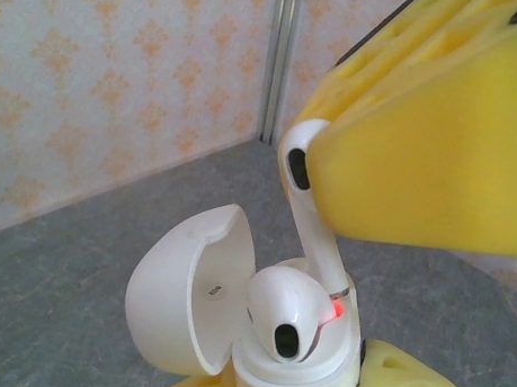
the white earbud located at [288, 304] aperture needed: 0.014 m.
